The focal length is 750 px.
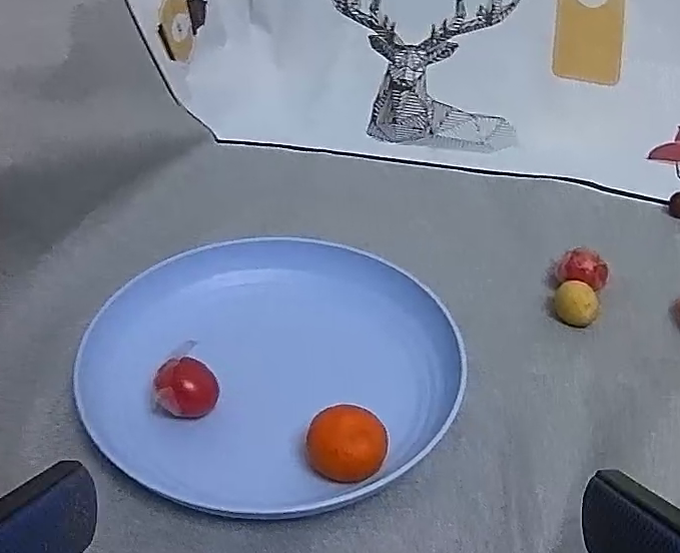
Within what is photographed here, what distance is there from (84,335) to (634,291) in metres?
0.332

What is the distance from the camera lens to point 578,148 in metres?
0.586

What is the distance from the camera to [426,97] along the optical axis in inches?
24.66

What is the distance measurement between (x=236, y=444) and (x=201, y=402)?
0.027 meters

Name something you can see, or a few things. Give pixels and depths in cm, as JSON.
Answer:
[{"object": "wrapped red fruit", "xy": [185, 388], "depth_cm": 35.4}, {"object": "light blue plate", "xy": [248, 288], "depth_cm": 44.1}, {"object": "orange", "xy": [346, 443], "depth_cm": 32.7}]

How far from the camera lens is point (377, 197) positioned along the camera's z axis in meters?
0.540

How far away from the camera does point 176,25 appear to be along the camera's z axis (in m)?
0.581

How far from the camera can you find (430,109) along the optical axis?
62.1 cm

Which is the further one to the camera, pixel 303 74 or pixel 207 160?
pixel 303 74

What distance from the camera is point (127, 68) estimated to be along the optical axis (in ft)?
1.715

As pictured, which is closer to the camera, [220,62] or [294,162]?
[294,162]

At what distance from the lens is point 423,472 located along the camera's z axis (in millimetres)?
344

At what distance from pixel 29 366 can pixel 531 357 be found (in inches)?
10.96

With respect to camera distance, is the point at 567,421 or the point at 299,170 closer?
the point at 567,421

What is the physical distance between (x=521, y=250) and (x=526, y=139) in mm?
148

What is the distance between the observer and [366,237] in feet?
1.640

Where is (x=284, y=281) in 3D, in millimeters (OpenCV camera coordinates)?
(-33, 3, 445)

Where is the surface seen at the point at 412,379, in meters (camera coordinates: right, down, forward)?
(0.037, 0.053, 0.383)
